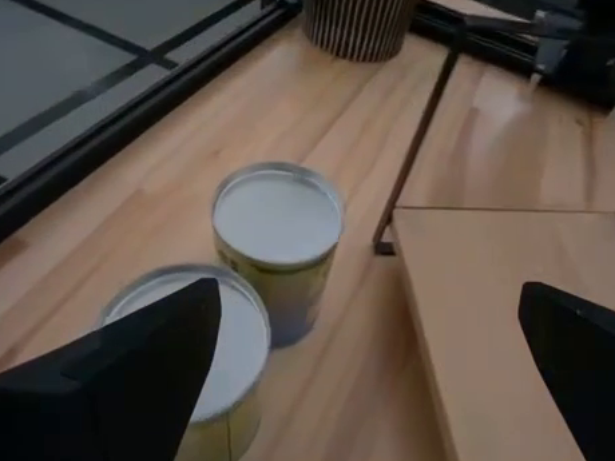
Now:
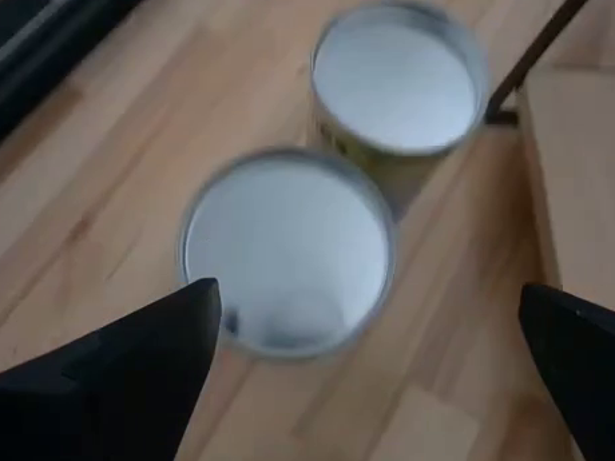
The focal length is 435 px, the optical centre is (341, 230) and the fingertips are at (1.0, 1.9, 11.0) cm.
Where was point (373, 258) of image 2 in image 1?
[258, 346]
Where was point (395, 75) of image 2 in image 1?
[278, 213]
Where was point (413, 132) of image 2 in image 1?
[290, 251]
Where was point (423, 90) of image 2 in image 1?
[299, 222]
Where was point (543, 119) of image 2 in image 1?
[408, 245]
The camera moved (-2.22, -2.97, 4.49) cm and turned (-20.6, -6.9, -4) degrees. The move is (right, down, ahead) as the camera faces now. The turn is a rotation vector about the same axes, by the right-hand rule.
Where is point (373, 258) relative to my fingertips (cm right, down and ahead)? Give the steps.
In image 1: (258, 346)
Lens distortion: small
Corrected for the turn = (258, 346) rotated by (20.6, 6.9, 4) degrees = (311, 182)
Disparity in y = 182 - 258 = -76 px
Pixels from centre = 182 - 230 = -48 px
Depth = (focal length * move down - pixels from centre * move ahead) / disparity = (435 * (-2.97) - (-48) * 4.49) / (-76) = (-1291.95 - (-215.52)) / (-76) = -1076.43 / (-76) = 14.2 cm
Right of the camera = (x - centre x) * depth / focal length = (373 - 341) * 14.2 / 435 = 1.0 cm
Down from the camera = (y - centre y) * depth / focal length = (258 - 230) * 14.2 / 435 = 0.9 cm
From the fingertips = (right, down, depth) - fingertips = (1.0, 0.9, 14.2) - (1.0, 1.9, 11.0) = (0.0, -1.0, 3.2) cm
If I closed now, would that point be between the fingertips? no
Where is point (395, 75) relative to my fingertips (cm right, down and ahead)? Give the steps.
In image 1: (278, 213)
Lens distortion: small
Corrected for the turn = (278, 213) rotated by (20.6, 6.9, 4) degrees = (336, 45)
Disparity in x = 336 - 395 = -59 px
Pixels from centre = 336 - 341 = -5 px
Depth = (focal length * move right - pixels from centre * move ahead) / disparity = (435 * (-2.22) - (-5) * 4.49) / (-59) = (-965.7 - (-22.45)) / (-59) = -943.25 / (-59) = 16.0 cm
Right of the camera = (x - centre x) * depth / focal length = (395 - 341) * 16.0 / 435 = 2.0 cm
Down from the camera = (y - centre y) * depth / focal length = (75 - 230) * 16.0 / 435 = -5.7 cm
From the fingertips = (right, down, depth) - fingertips = (2.0, -5.7, 16.0) - (1.0, 1.9, 11.0) = (1.0, -7.6, 5.0) cm
If I closed now, would that point be between the fingertips? no
